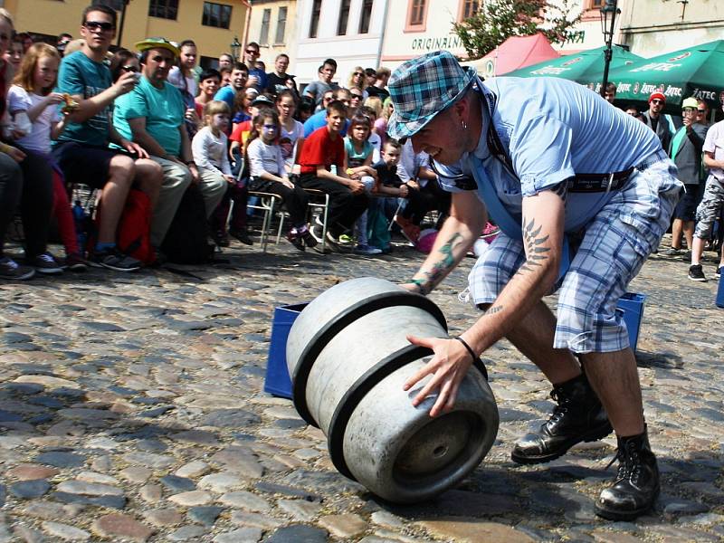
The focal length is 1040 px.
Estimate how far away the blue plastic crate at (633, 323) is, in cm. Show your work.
Edges: (639, 293), (633, 350)
Actual size ≈ 33.4 cm
Size in pixels = √((639 − 633)² + (350 − 293)²) = 57 px
Distance = focal length × actual size / size in pixels = 1040 × 33.4 / 57 = 609.4 cm
